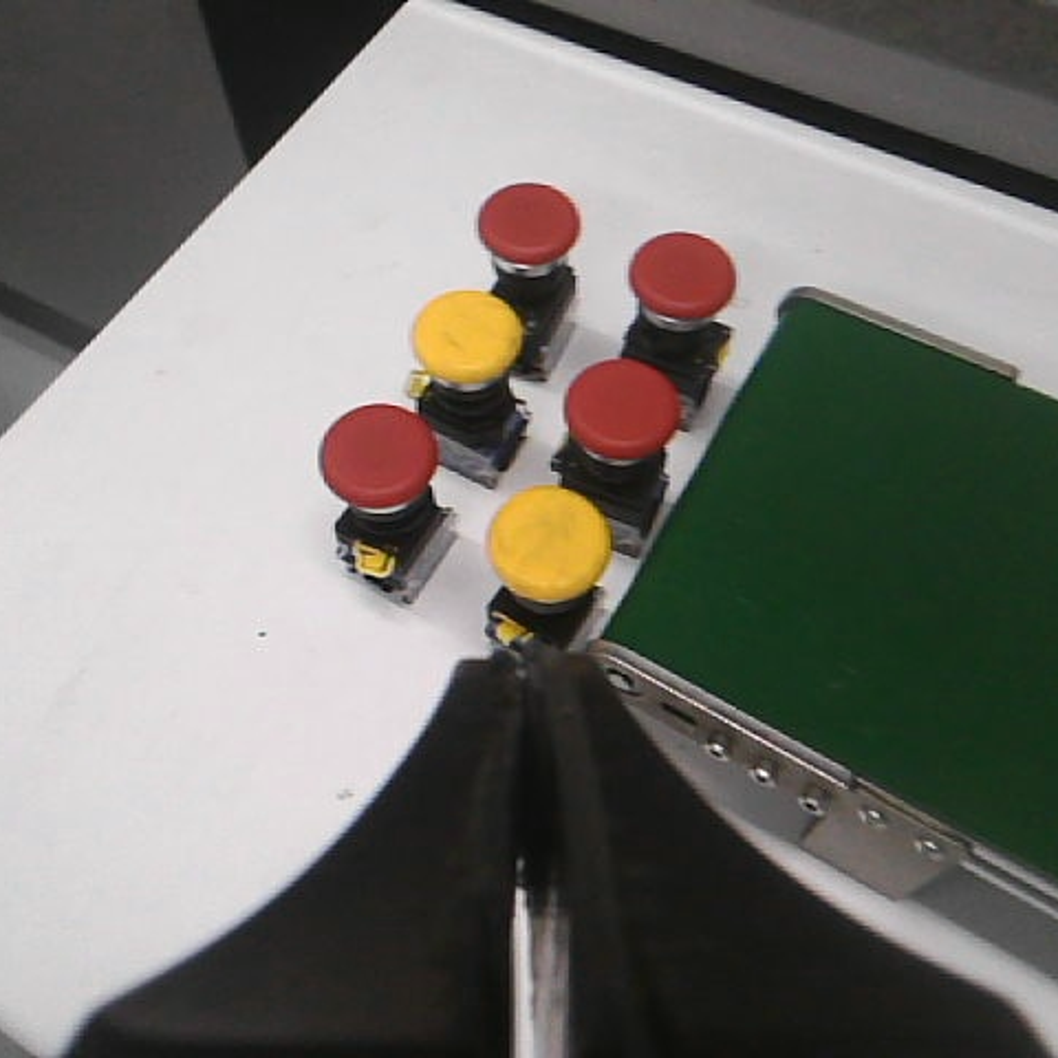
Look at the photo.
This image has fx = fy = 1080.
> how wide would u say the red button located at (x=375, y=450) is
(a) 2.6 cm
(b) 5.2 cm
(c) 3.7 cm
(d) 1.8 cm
c
